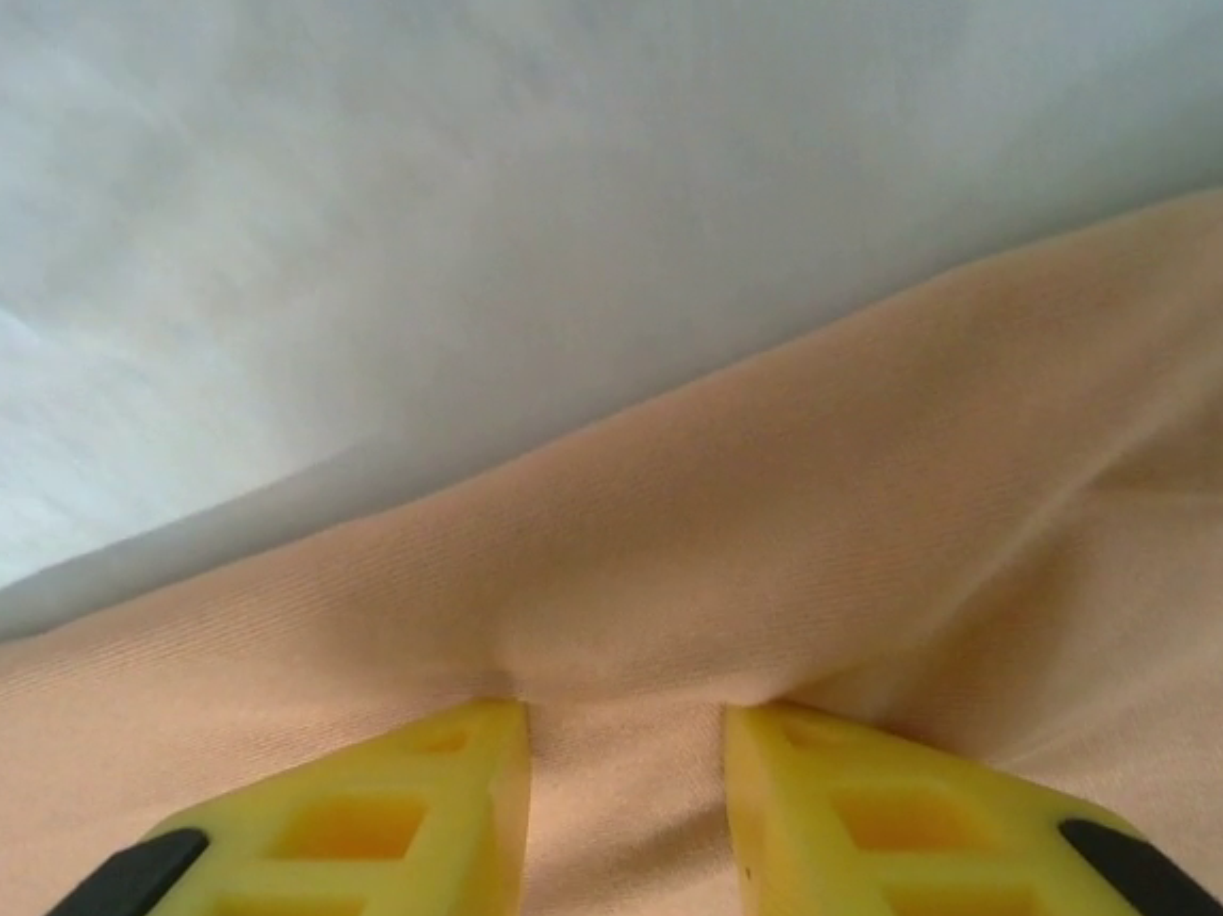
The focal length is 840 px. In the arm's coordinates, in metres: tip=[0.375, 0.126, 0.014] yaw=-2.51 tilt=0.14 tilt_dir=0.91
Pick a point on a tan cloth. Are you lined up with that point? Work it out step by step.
Tan cloth: at (989, 520)
Going straight down, the gripper lands at: (625, 738)
Gap right in the image ≈ 0.032 m
Gap up in the image ≈ 0.032 m
Image right, in the arm's axes = (cos(yaw), sin(yaw)) = (cos(-2.51), sin(-2.51)) = (-0.807, -0.590)
Image up, in the arm's axes = (-sin(yaw), cos(yaw)) = (0.590, -0.807)
Move = gap right × image right + gap up × image up = 0.032 × (-0.807, -0.590) + 0.032 × (0.590, -0.807) = (-0.007, -0.045) m
New position = tip + move = (0.375, 0.126) + (-0.007, -0.045) = (0.368, 0.081) m
Distance to move = √((-0.007)² + (-0.045)²) = 0.046 m
Lined up (within 0.02 m)? 0.046 ≥ 0.02, so no
